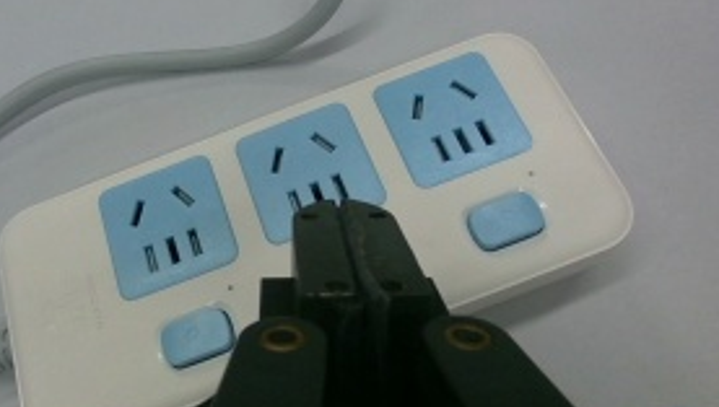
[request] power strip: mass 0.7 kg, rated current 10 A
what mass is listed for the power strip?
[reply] 0.7 kg
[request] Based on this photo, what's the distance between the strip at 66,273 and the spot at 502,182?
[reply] around 0.120 m
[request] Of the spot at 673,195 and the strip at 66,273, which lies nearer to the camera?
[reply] the strip at 66,273
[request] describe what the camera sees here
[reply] A dark gripper with closed jaws is in front of a white power strip with blue socket panels and blue switches, lying on a pale surface with a grey cable behind it.
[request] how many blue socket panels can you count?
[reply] There are three blue socket panels.
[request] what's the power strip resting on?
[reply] It's resting on a plain light grey surface.
